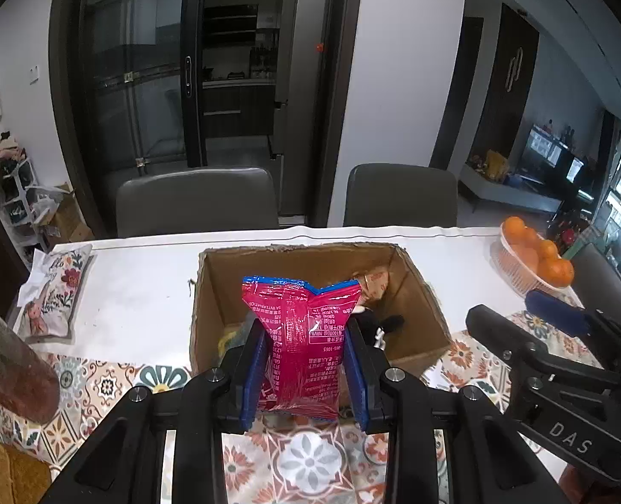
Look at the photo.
**Are the camera and point (434, 357) more than 0.44 m apart?**
No.

**How far back from the lens is point (237, 254) (m)?**
About 0.28 m.

**camera to point (506, 110) longer than camera to point (399, 146)?**
Yes.

**Estimate the distance from the camera to point (176, 374). Use m.**
About 0.30 m.

